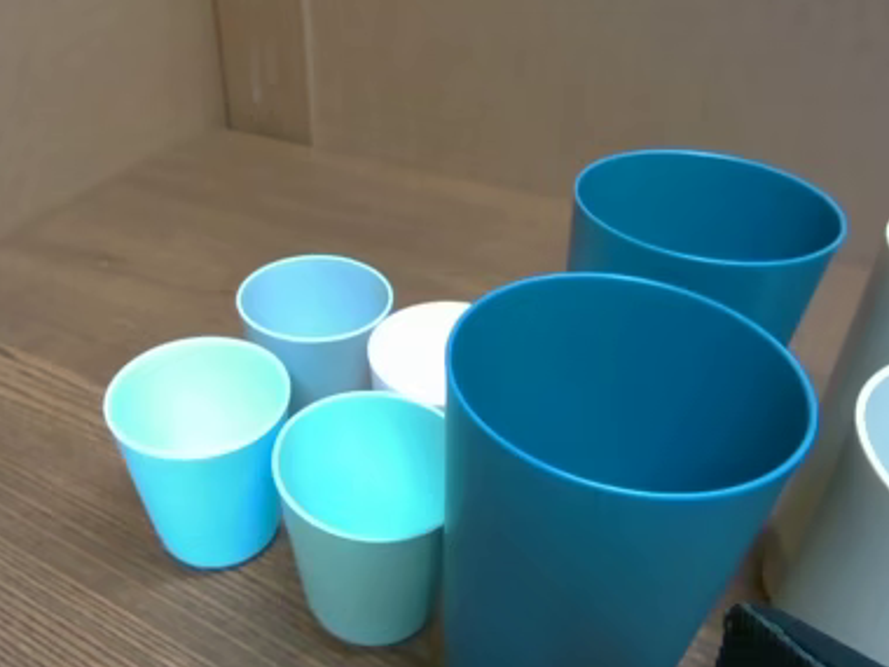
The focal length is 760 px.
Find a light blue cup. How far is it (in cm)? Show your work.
Location: (197, 394)
Edges: (196, 338), (196, 567)
Apparent size = 567 - 338 = 229 px
Physical size ≈ 10.2 cm
Distance from the camera = focal length * physical size / apparent size = 760 * 10.2 / 229 = 33.9 cm
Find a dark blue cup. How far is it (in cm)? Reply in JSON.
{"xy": [707, 223], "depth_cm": 30.8}
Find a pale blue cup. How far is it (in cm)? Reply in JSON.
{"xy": [312, 298], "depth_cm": 40.9}
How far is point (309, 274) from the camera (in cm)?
40.4
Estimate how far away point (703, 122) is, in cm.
56.3
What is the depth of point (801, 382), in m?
0.191
